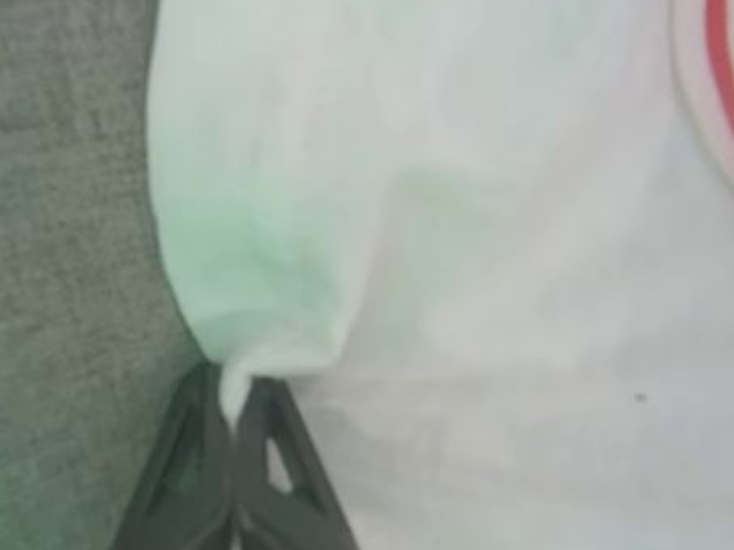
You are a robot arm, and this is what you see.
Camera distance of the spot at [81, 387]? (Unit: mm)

74 mm

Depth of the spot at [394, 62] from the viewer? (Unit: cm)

8.6 cm

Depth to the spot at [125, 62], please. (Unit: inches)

2.8 in

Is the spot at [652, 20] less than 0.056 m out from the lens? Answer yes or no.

no

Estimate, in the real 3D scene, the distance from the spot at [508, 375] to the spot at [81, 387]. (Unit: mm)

53 mm

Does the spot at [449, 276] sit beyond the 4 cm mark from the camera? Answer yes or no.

yes

